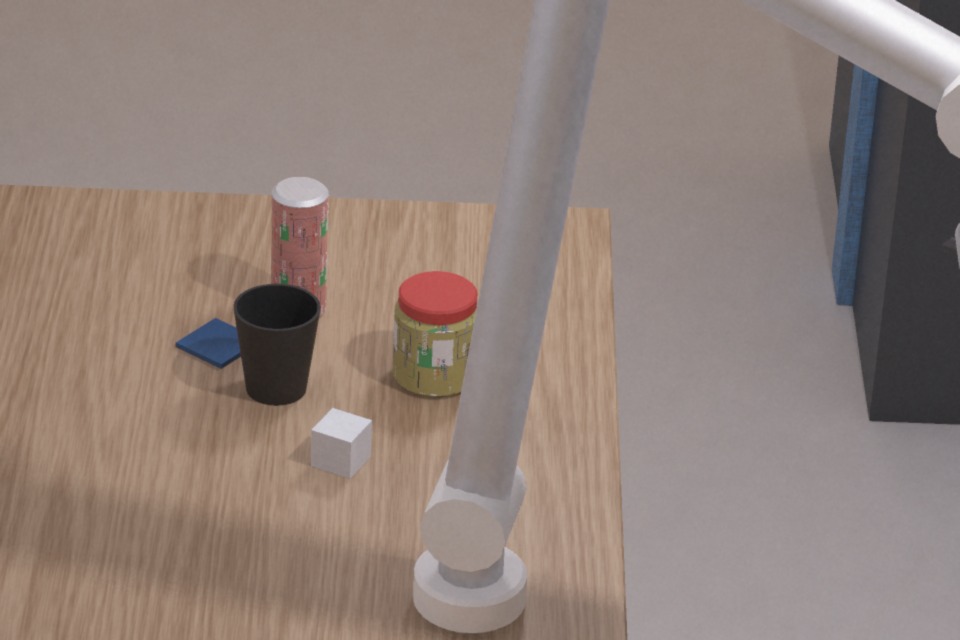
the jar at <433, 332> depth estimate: 3.19 meters
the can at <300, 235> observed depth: 3.27 meters
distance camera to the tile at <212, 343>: 3.28 meters
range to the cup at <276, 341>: 3.16 meters
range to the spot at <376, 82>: 5.36 meters
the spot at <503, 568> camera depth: 2.95 meters
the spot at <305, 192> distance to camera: 3.27 meters
